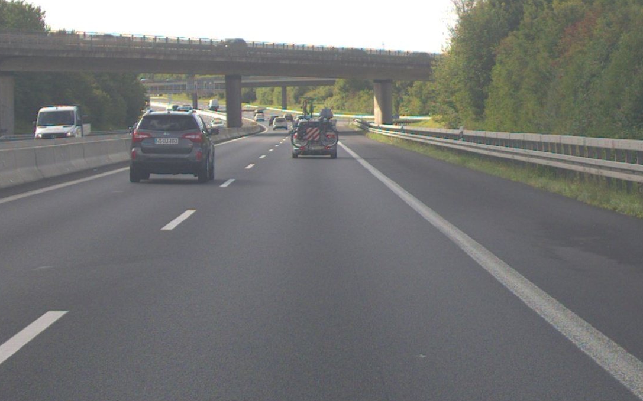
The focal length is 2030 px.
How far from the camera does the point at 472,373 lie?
38.7ft

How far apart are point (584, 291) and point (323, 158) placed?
6059 centimetres

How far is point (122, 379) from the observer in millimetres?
11712

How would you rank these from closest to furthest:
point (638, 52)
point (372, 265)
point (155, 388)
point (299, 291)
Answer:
point (155, 388) → point (299, 291) → point (372, 265) → point (638, 52)

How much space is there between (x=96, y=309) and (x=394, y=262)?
225 inches

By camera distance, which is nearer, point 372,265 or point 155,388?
point 155,388

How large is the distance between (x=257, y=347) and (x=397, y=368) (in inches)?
55.0

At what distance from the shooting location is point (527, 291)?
17938mm

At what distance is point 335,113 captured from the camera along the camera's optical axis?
7984 cm

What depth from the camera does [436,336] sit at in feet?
46.2

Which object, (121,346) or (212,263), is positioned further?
(212,263)

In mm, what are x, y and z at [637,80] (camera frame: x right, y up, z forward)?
(9543, 3613, 60936)

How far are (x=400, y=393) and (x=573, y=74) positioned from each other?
226ft

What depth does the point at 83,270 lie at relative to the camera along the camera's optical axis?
65.7ft

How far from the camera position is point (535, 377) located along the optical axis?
1207cm

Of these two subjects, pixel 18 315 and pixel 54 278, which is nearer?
pixel 18 315

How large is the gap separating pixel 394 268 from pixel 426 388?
348 inches

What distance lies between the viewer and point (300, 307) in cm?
1643

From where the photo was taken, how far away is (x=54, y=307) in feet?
53.8

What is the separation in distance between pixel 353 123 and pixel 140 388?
221ft

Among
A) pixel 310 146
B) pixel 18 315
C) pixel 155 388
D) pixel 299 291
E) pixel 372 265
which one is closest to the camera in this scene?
pixel 155 388

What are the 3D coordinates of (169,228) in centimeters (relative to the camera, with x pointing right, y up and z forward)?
(-205, -38, 2738)

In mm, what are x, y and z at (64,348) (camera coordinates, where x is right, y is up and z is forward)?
(-1695, -974, 13441)
